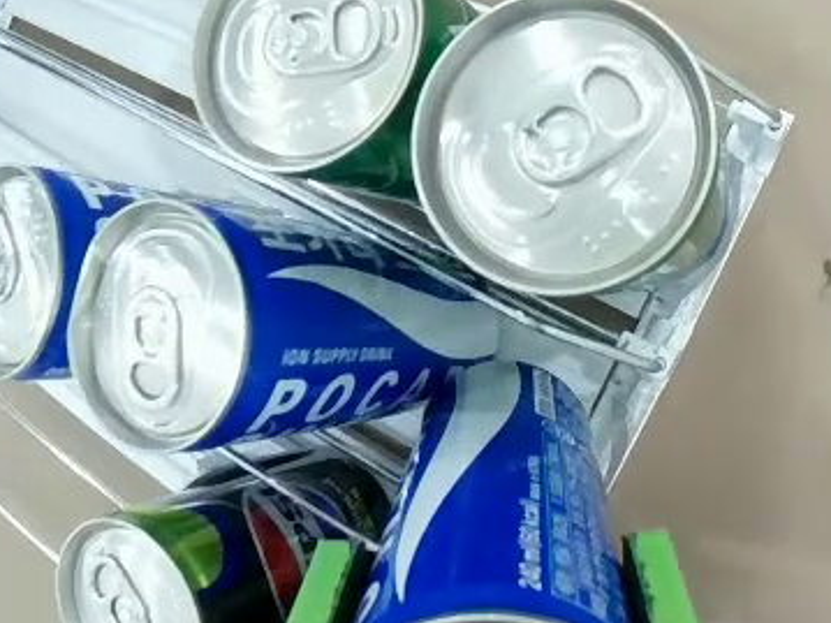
Question: Edge to edge, how wide is the blue can near column 228, row 323?
(1) 0.024 metres (2) 0.012 metres (3) 0.046 metres (4) 0.006 metres
Answer: (3) 0.046 metres

Question: How far from the camera would you say the white swoosh near column 459, row 332 is?
(1) 0.108 metres (2) 0.232 metres
Answer: (2) 0.232 metres

Question: Identify the one closer to the camera: the rack near column 619, row 343 or the blue can near column 228, row 323.
(1) the rack (2) the blue can
Answer: (2) the blue can

